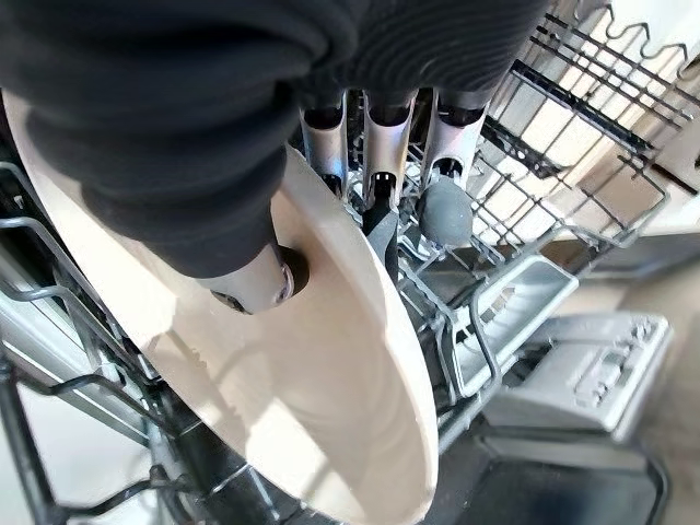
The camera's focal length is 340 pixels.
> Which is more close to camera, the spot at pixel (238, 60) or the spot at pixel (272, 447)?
The spot at pixel (238, 60).
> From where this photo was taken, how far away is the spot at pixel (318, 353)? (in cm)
15.5 cm.
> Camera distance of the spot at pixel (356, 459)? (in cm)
15.6 cm.
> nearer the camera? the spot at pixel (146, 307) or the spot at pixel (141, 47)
The spot at pixel (141, 47).
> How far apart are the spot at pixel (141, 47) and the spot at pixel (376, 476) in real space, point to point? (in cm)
15.4 cm.
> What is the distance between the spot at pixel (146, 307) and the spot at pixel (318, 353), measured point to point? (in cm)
10.3 cm.
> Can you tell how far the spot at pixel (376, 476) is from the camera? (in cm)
14.2 cm.
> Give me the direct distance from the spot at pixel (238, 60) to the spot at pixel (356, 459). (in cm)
15.8 cm.
